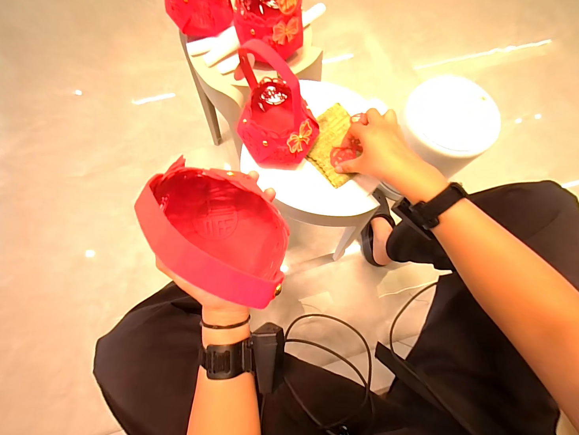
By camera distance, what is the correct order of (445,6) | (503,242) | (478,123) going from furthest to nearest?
(445,6), (478,123), (503,242)

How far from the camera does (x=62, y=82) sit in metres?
1.035

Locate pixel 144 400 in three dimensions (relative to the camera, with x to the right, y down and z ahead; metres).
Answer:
(-0.174, 0.219, 0.315)

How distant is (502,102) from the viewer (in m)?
0.961

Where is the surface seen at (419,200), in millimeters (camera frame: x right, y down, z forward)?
(160, -21, 323)

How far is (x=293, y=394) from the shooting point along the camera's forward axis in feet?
1.195

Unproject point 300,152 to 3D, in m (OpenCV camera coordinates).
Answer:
(0.017, -0.101, 0.408)

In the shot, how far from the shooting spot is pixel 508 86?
1019mm

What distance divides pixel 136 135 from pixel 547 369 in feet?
3.853

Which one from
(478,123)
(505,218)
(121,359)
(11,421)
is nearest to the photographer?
(121,359)

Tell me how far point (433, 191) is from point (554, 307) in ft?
0.500

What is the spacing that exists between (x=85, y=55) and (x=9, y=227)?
2.483 ft

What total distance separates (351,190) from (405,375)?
1.036 ft

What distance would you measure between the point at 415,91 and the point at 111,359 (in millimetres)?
815

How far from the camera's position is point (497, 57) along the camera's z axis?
107.0cm

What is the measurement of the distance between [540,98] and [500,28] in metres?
0.369

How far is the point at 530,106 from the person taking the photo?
0.970m

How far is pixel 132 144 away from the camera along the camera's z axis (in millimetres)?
966

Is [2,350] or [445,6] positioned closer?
[2,350]

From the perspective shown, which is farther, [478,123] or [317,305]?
[317,305]

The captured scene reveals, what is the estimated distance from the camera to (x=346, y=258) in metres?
0.853

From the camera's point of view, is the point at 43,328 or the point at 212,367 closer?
the point at 212,367

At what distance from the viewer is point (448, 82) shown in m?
0.671
